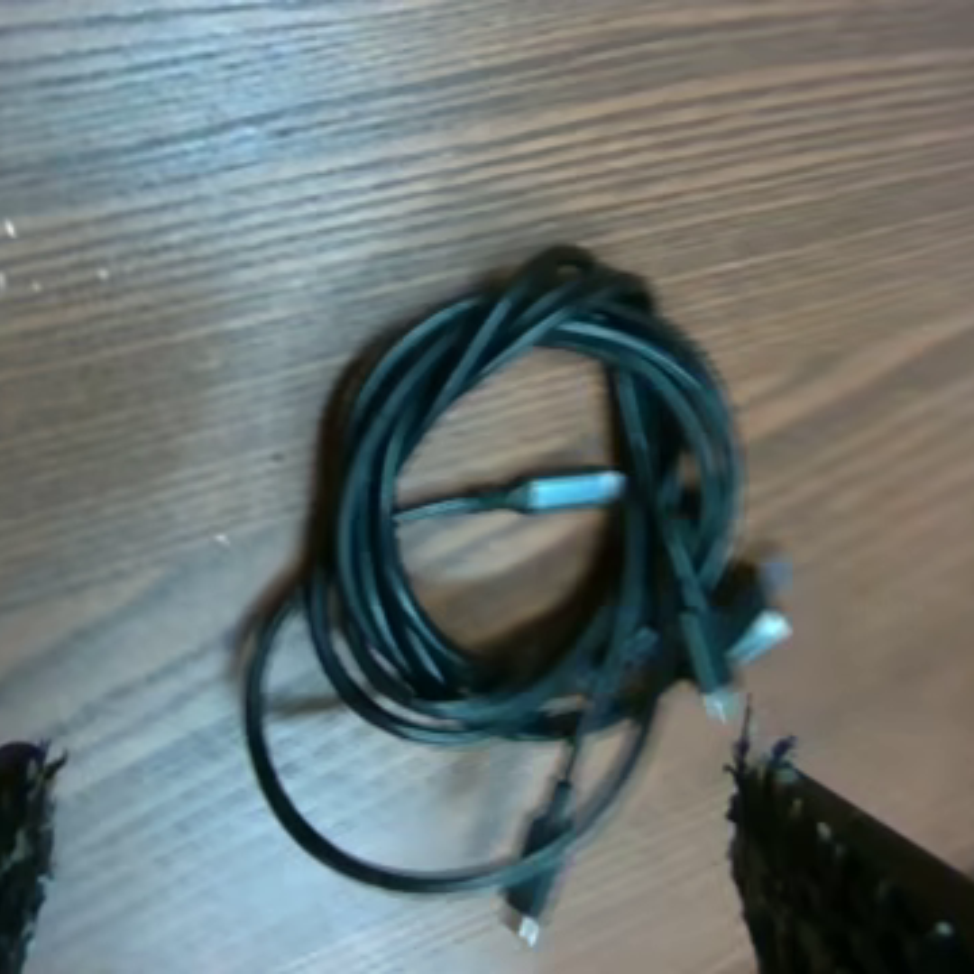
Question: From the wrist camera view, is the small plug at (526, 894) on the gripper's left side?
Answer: Nope

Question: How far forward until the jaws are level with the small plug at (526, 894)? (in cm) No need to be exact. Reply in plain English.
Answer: Along the gripper's pointing direction, the small plug at (526, 894) lies ahead of the fingertips by 11 centimetres.

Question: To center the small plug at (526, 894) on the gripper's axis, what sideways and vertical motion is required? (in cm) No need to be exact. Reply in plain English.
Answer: To line the gripper up with the small plug at (526, 894) in its own frame, it should move 4 centimetres to the right and 15 centimetres down.

